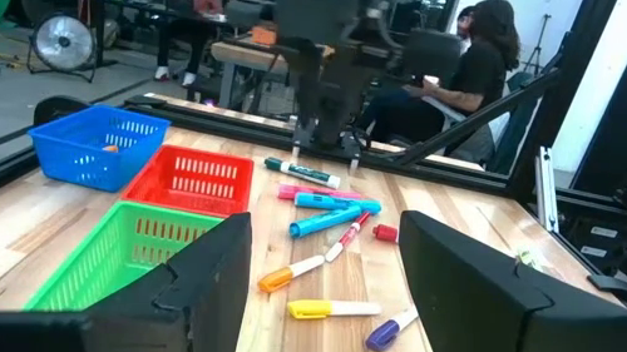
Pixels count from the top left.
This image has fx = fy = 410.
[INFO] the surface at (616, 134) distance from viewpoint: 2.6 m
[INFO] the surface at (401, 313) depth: 0.4 m
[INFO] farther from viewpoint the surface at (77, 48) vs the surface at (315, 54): the surface at (77, 48)
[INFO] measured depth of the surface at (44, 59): 3.4 m
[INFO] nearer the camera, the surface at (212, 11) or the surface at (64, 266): the surface at (64, 266)
